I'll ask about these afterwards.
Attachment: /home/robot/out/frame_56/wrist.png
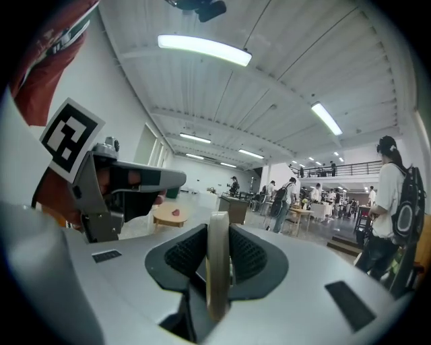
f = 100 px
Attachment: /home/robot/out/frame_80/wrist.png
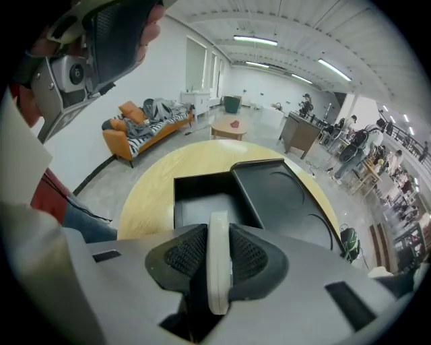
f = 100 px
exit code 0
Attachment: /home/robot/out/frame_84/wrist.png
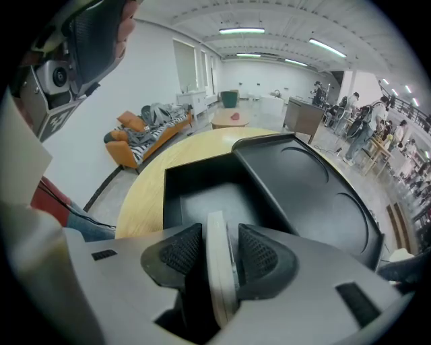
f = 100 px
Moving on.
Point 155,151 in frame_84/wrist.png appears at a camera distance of 1.8 m.
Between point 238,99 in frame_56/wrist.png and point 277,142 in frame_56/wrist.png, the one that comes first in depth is point 238,99 in frame_56/wrist.png.
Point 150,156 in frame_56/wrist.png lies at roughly 4.4 m from the camera.
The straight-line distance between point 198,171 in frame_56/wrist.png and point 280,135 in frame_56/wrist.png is 4.3 m.
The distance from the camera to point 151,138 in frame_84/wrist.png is 1.4 m.
